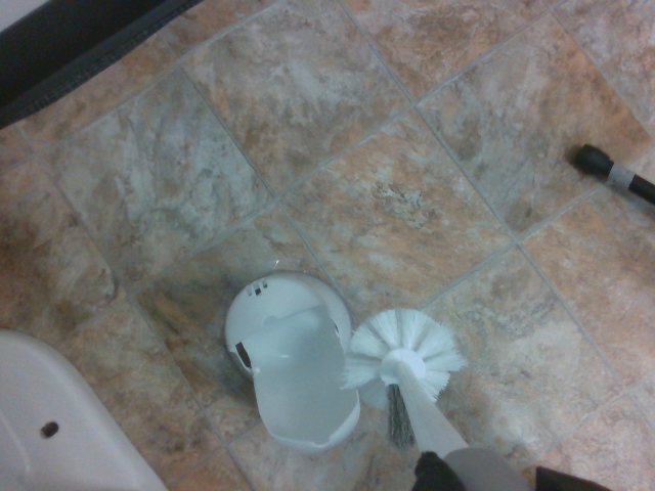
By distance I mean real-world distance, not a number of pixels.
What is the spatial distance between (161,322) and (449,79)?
42.6cm

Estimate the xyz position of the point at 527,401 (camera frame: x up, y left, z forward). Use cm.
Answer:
(-17.3, -21.2, 66.5)

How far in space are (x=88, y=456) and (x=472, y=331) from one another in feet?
1.387

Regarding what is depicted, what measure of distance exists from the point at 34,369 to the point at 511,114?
591 millimetres

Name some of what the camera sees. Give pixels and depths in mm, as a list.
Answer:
- holder (292, 378): 583 mm

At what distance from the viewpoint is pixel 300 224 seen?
697mm

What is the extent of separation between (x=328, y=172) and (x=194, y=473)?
0.355 meters

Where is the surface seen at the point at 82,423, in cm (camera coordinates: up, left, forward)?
(-19.3, 25.5, 65.2)

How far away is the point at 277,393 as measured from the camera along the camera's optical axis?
571mm

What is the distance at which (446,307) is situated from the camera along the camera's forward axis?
0.680 m

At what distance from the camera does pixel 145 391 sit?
675mm

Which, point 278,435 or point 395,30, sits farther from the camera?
point 395,30

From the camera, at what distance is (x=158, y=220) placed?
702 millimetres

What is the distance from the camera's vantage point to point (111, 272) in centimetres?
69.4

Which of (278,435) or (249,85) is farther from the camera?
(249,85)

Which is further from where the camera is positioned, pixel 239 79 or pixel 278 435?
pixel 239 79

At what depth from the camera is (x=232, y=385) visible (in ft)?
2.212

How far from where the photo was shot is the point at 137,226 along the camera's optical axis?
0.701 m
